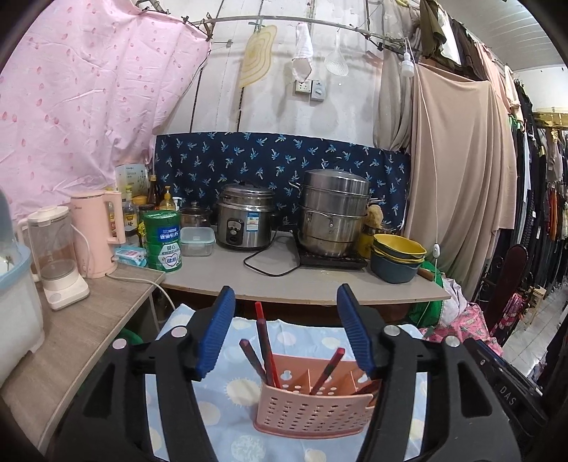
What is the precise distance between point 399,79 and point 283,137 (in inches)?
31.55

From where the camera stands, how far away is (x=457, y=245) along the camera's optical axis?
103.9 centimetres

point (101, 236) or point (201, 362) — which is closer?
point (201, 362)

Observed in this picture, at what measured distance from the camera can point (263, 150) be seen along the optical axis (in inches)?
41.40

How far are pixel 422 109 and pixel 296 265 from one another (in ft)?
3.507

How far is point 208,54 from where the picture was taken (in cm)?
94.6

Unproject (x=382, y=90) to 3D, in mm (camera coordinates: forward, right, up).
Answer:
(1022, 592, 846)

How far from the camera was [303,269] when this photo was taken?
811 mm

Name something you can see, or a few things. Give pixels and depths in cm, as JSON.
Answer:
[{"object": "grey countertop", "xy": [305, 284], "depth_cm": 70.3}, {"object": "rice cooker", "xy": [245, 220], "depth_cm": 85.0}, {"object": "pink perforated utensil caddy", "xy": [316, 409], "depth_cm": 20.2}, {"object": "stacked steel steamer pot", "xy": [334, 213], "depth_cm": 77.7}, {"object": "green tin", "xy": [163, 240], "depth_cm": 60.0}]

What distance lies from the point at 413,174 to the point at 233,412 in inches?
48.72

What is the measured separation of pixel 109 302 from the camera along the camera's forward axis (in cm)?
38.3

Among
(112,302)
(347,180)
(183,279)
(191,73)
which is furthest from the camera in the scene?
(191,73)

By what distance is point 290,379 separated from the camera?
0.262 m

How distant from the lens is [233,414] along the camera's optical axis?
0.254 m

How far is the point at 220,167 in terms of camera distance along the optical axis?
1.075m

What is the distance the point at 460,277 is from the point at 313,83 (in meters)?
1.463

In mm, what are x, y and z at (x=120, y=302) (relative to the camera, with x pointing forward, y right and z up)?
(399, -401, -177)

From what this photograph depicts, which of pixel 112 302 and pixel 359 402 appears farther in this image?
pixel 112 302
